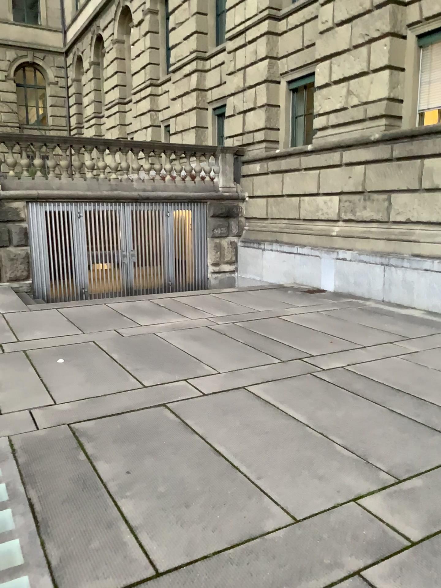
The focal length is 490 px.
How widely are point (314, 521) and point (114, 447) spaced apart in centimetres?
135

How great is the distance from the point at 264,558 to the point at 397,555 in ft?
1.96

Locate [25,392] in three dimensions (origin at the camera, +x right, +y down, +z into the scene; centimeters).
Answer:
(-159, 86, 400)

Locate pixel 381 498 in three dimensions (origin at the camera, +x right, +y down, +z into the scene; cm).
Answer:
(86, 112, 259)

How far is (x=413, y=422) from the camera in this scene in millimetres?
3488

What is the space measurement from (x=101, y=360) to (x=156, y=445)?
1.85m

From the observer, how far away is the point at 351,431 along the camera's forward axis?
3.35 meters

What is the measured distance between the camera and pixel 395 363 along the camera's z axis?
477 centimetres

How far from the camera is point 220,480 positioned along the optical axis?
277 centimetres

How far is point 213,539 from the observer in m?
2.27

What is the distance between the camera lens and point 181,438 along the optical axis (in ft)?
10.7

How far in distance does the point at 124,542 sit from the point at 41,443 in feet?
3.82

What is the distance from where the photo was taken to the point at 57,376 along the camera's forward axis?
4.38m

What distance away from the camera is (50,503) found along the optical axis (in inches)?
99.6

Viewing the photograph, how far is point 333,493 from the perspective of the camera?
2.63m

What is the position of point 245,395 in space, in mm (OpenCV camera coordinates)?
(217, 891, 4039)
